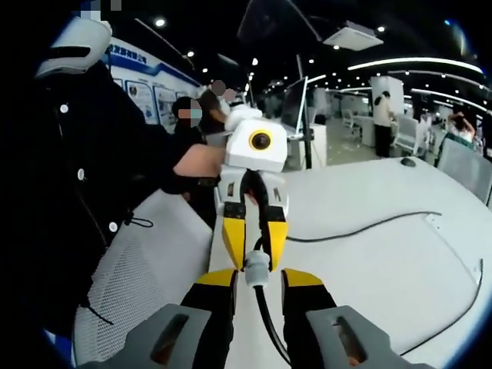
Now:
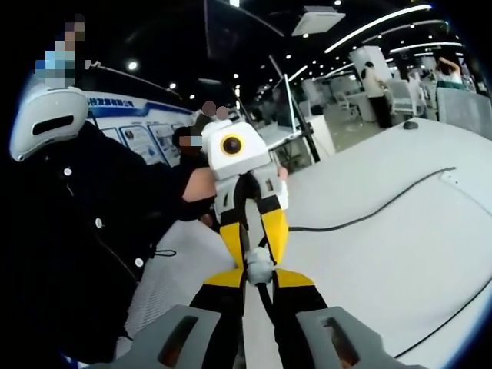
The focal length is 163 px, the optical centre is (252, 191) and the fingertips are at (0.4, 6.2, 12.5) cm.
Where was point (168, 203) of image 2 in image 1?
[157, 170]
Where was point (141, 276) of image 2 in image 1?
[110, 241]
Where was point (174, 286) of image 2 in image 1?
[145, 259]
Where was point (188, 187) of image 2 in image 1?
[183, 160]
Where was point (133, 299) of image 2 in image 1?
[99, 265]
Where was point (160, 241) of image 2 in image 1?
[137, 207]
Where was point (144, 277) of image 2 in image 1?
[114, 243]
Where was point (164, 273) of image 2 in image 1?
[135, 243]
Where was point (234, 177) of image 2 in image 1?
[242, 169]
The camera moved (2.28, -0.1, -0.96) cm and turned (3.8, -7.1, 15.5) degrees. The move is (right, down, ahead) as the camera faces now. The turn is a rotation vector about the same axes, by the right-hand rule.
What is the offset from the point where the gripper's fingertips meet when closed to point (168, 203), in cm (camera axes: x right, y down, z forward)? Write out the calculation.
Match in image 1: (157, 170)
Lens distortion: too large to triangulate
Depth ≈ 30.6 cm
Right of the camera ≈ -17.4 cm
Down from the camera ≈ 2.4 cm
From the fingertips = (right, down, depth) - fingertips = (-17.4, 2.4, 30.6) - (0.4, 6.2, 12.5) = (-17.8, -3.8, 18.1) cm
Is that point where the fingertips would close? no
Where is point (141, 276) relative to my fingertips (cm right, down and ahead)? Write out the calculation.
Match in image 1: (110, 241)
Lens distortion: too large to triangulate
Depth ≈ 19.5 cm
Right of the camera ≈ -18.4 cm
Down from the camera ≈ 13.9 cm
From the fingertips = (right, down, depth) - fingertips = (-18.4, 13.9, 19.5) - (0.4, 6.2, 12.5) = (-18.8, 7.7, 7.0) cm
Is that point where the fingertips would close? no
